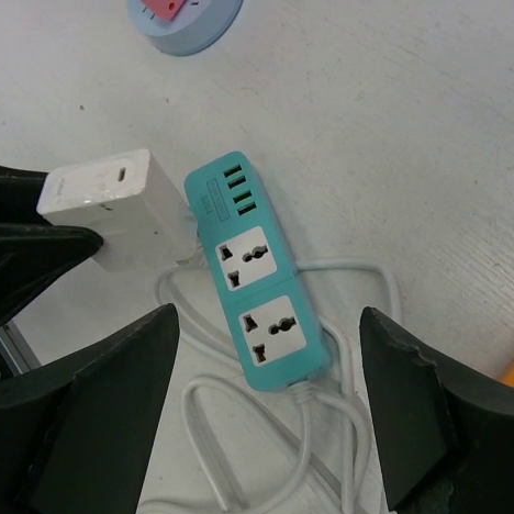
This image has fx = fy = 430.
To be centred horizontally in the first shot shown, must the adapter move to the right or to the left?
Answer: Right
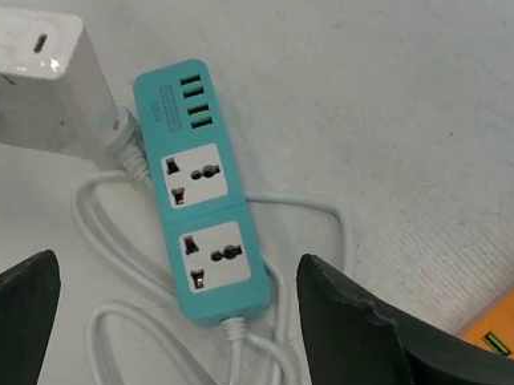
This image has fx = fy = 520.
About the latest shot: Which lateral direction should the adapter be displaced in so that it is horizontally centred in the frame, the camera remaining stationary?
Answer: Right
